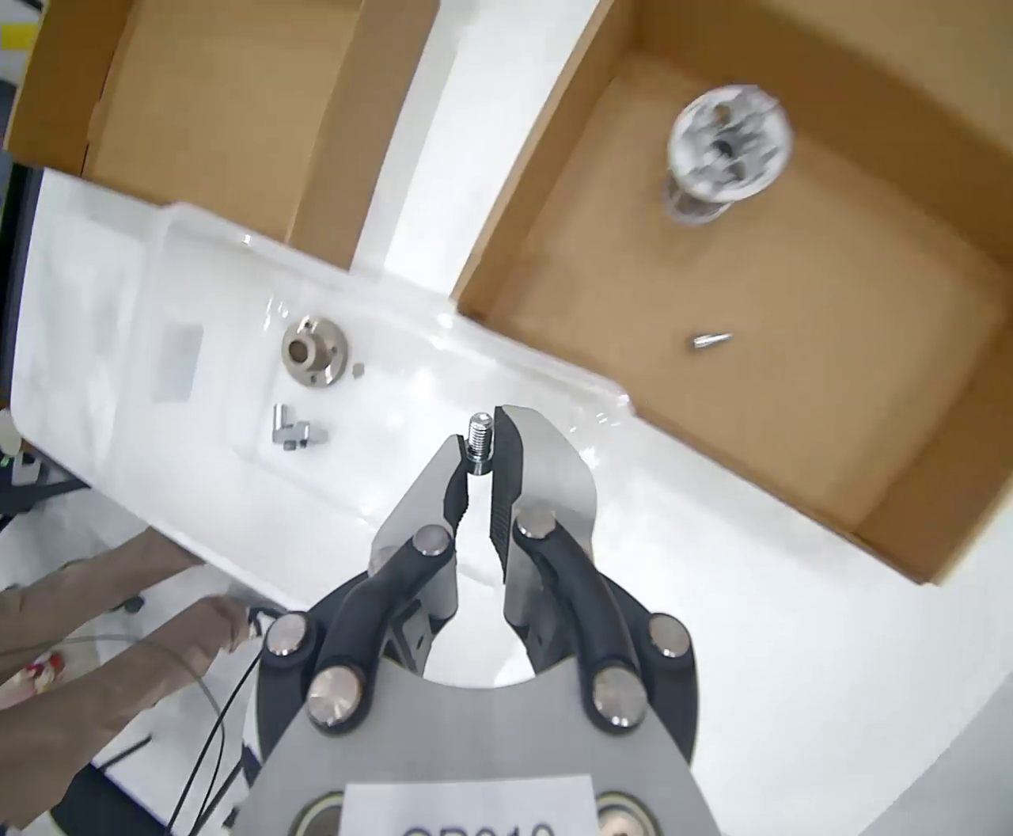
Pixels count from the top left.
| farther item, the little pin vs the flanged metal hub | flanged metal hub |
| the small bracket/the small threaded bolt closer to camera | small threaded bolt |
| estimated width of the flanged metal hub (millimeters) | 51 |
